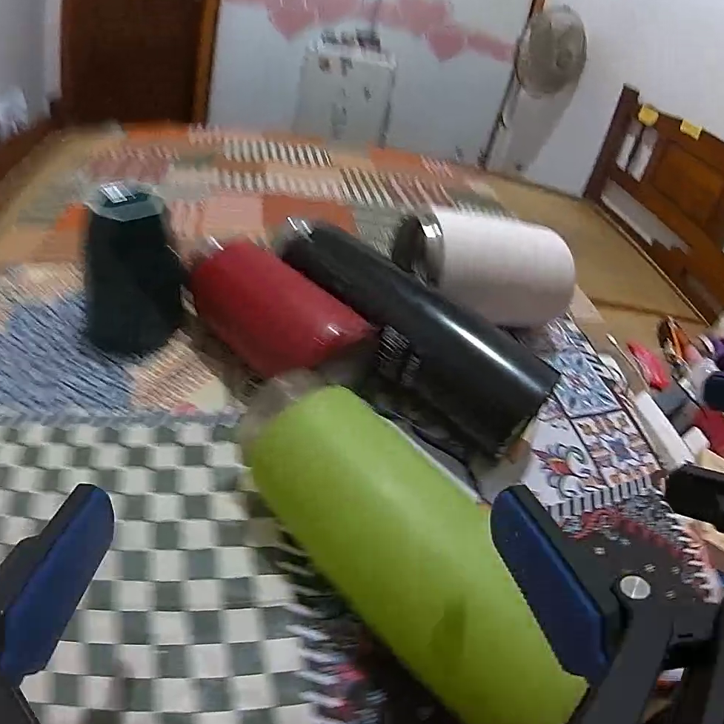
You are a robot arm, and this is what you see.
For an observer way out past the lime-green cup near (406, 548) and the black flask, facing the camera, which would be the background object, the black flask or the lime-green cup near (406, 548)?
the lime-green cup

Reading this photo left to right like a line of text, which comes first, the black flask or the red cup near (276, 311)?
the red cup

To group a napkin with the checkered cloth near (124, 519), which side of the photo, left or right, should it be placed on?
left

To make the dark green cup near (132, 281) bump the red cup near (276, 311) by a sideways shove, should the shove go leftward or rightward, as the camera sees it?
rightward

